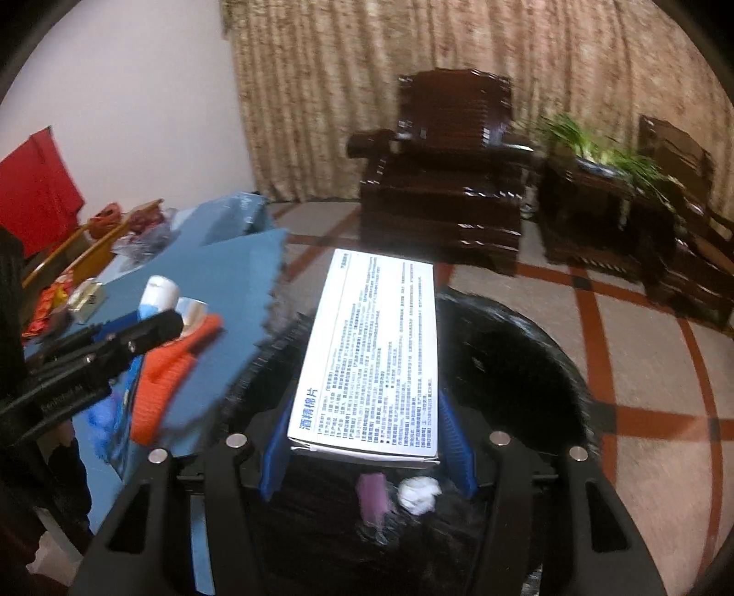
The estimated depth of the surface at (x=199, y=288) from the camera is forty-six centimetres.
Seen from the camera, of the open bin at (x=527, y=366) and the fruit bowl at (x=141, y=229) the further one is the fruit bowl.
The depth of the surface at (x=192, y=306) is thirty-two centimetres.
The depth of the white printed box at (x=374, y=361) is eleven centimetres.
From the lens, the surface at (x=484, y=304) is about twenty-eight centimetres away.
The straight-line distance between the white printed box at (x=374, y=361) and the fruit bowl at (x=141, y=229) is ninety-two centimetres.
The photo places the surface at (x=450, y=229) at a depth of one hundred nineteen centimetres.
